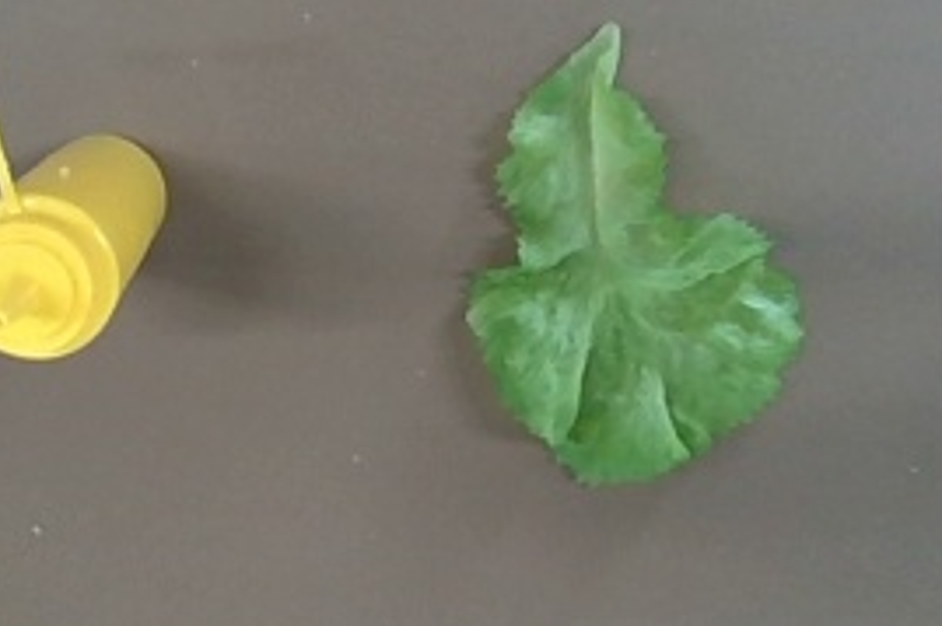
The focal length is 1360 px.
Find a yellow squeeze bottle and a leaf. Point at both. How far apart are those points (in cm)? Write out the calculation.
Yellow squeeze bottle: at (47, 250), depth ≈ 36.3 cm
Leaf: at (639, 333), depth ≈ 51.3 cm
Offset in the image plane ≈ 20.0 cm
Depth offset = 51.3 - 36.3 = 15.0 cm
Total distance = √(offset in the image plane² + depth offset²) = √(20.0² + 15.0²) = 25.0 cm
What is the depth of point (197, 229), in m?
0.517
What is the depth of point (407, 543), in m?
0.549
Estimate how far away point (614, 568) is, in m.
0.549
